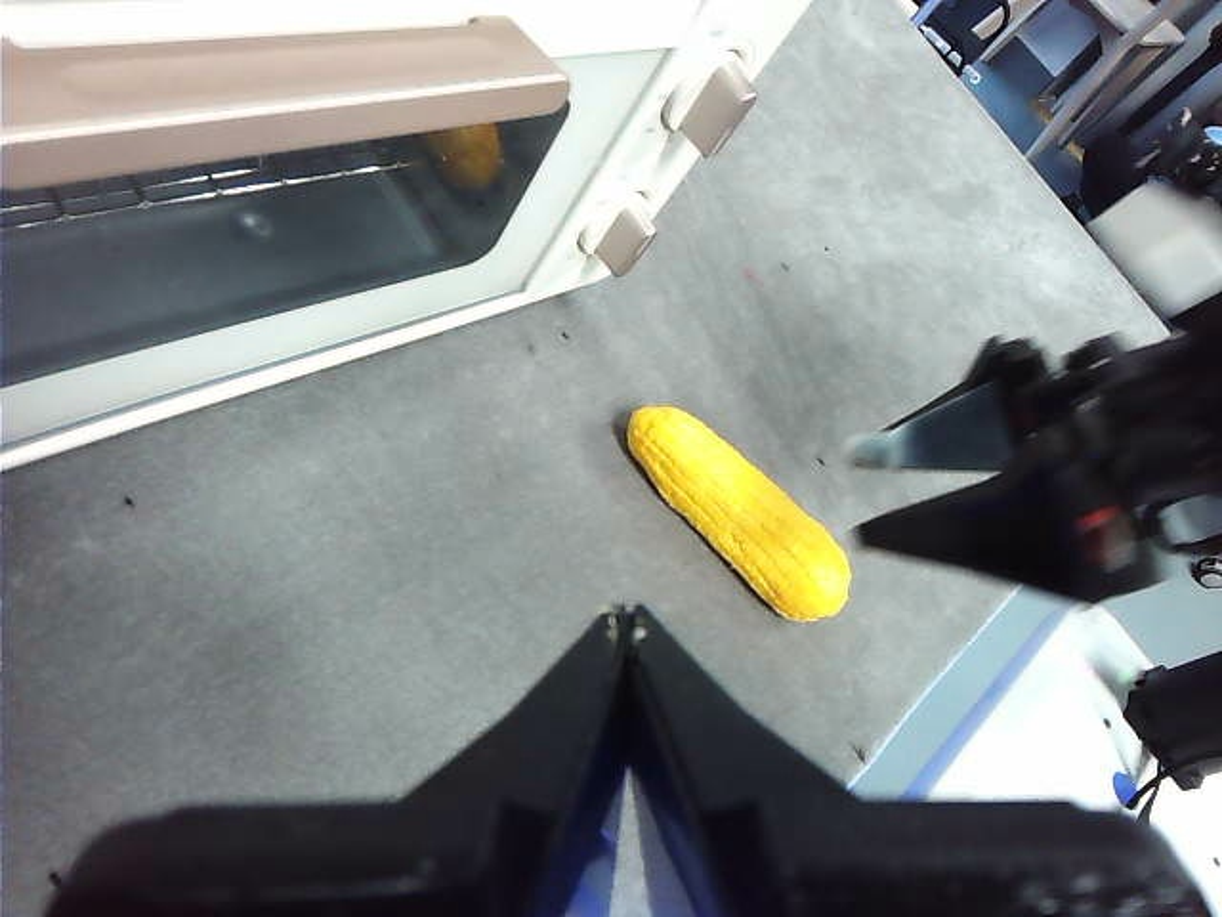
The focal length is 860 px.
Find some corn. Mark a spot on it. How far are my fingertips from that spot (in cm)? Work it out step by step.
Where the fingertips would meet: at (632, 668), depth ≈ 12.3 cm
Corn: at (778, 549), depth ≈ 40.6 cm
Forward = object depth - fingertip depth = 40.6 - 12.3 = 28.3 cm
Right of the fingertips ≈ 7.0 cm
Down from the fingertips ≈ 1.2 cm
Straight-line distance = sqrt(forward^2 + right^2 + down^2) = sqrt(28.3^2 + 7.0^2 + 1.2^2) = 29.2 cm
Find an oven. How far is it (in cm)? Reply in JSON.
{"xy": [218, 132], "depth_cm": 16.8}
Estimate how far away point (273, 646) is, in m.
0.311
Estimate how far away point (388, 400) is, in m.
0.381
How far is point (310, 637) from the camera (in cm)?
31.8
